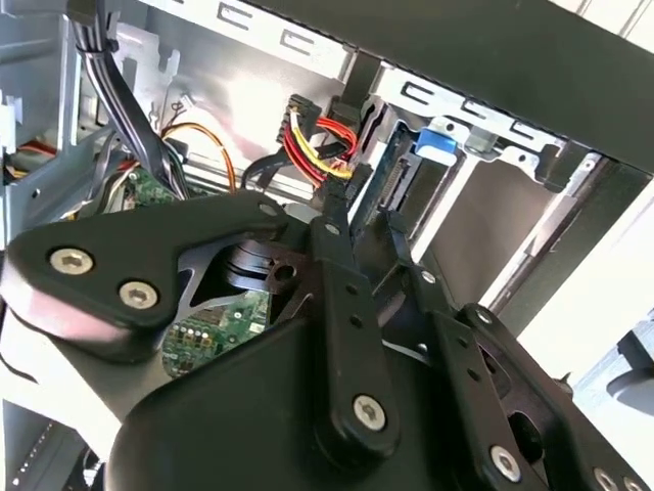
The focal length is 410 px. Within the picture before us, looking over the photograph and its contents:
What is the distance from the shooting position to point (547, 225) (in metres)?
0.180

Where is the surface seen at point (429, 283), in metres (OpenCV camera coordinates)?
(0.031, 0.012, 0.121)

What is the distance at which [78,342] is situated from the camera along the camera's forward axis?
0.066 metres

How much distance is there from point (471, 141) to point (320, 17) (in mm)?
84

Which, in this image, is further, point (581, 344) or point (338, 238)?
point (581, 344)

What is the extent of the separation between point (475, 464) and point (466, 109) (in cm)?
12.6

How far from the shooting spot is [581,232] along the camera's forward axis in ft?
0.571

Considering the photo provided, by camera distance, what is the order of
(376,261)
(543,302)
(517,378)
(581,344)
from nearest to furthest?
(517,378), (376,261), (543,302), (581,344)

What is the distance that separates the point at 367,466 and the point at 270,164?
172mm

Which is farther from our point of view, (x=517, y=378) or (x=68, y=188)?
(x=68, y=188)

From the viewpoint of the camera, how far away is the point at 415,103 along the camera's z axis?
0.151 m

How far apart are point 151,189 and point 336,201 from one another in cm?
24.3

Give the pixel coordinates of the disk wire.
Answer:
(308,150)

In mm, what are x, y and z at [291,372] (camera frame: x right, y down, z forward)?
(-6, 23, 73)

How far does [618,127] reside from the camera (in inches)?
5.96

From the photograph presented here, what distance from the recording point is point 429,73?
14.1 cm

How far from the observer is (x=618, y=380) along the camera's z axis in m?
0.653

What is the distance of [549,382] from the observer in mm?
101
